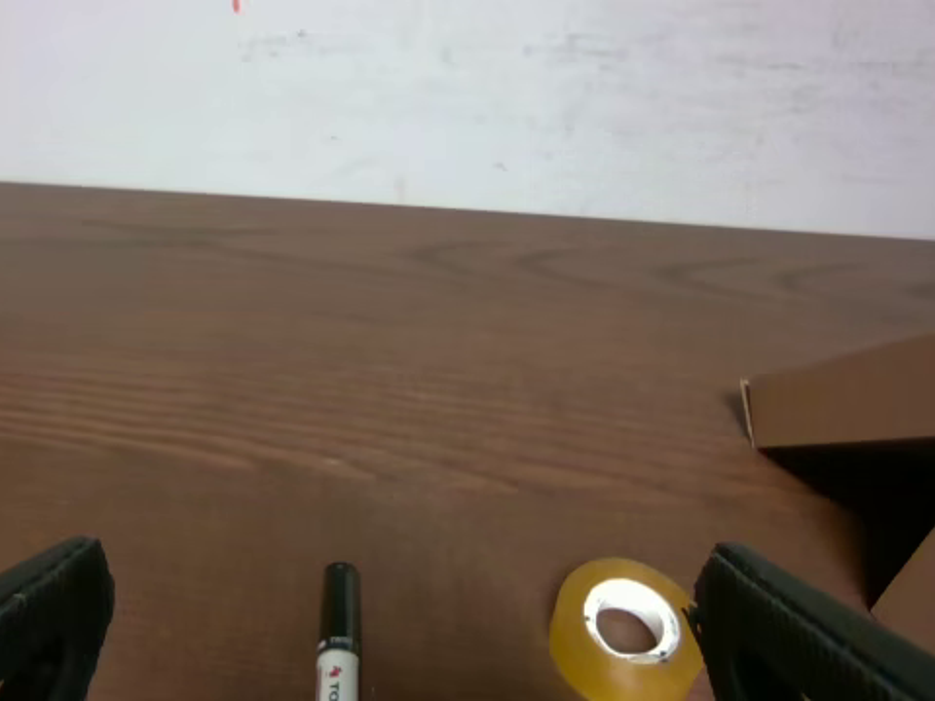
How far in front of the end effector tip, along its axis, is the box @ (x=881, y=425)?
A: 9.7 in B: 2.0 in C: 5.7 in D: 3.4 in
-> C
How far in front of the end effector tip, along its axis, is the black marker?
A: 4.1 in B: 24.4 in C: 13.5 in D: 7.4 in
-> A
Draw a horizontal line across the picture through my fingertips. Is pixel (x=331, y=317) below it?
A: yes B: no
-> B
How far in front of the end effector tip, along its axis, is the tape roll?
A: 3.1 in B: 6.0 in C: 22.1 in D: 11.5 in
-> A
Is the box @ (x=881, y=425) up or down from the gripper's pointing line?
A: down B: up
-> A
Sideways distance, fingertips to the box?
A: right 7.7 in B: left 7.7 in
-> A
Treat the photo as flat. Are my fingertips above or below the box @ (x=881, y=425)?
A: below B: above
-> A
